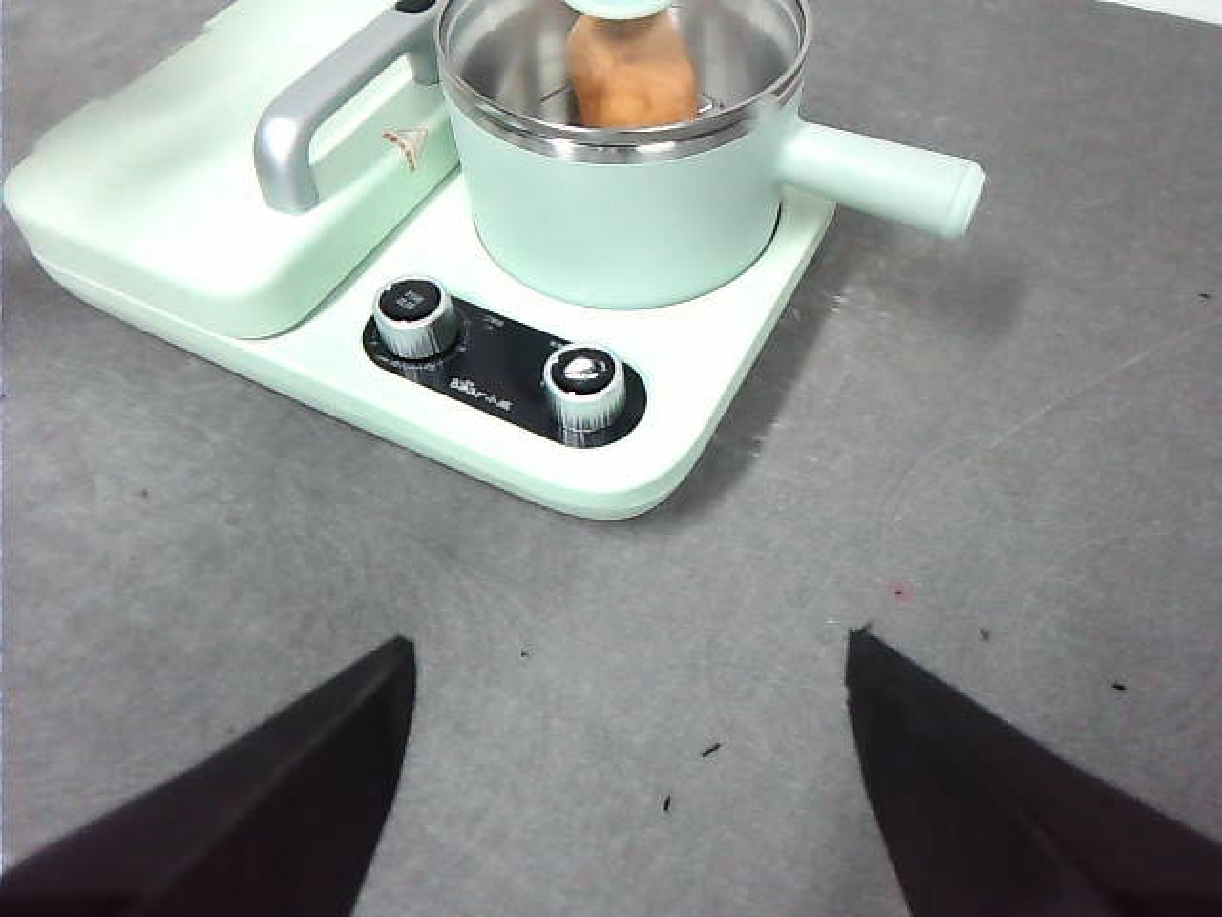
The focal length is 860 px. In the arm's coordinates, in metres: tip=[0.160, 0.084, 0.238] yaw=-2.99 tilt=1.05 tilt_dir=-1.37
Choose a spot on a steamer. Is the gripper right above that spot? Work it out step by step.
Steamer: pixel (621, 218)
Going straight down, the gripper lands: below the image
Offset right in the image ≈ -0.011 m
Offset up in the image ≈ 0.241 m
Image right, in the arm's axes = (cos(yaw), sin(yaw)) = (cos(-2.99), sin(-2.99)) = (-0.989, -0.151)
Image up, in the arm's axes = (-sin(yaw), cos(yaw)) = (0.151, -0.989)
Move = offset right × image right + offset up × image up = -0.011 × (-0.989, -0.151) + 0.241 × (0.151, -0.989) = (0.047, -0.237) m
Goal = tip + move = (0.160, 0.084) + (0.047, -0.237) = (0.207, -0.153) m
Distance to move = √(0.047² + (-0.237)²) = 0.242 m
Lined up (within 0.02 m)? 0.242 ≥ 0.02, so no
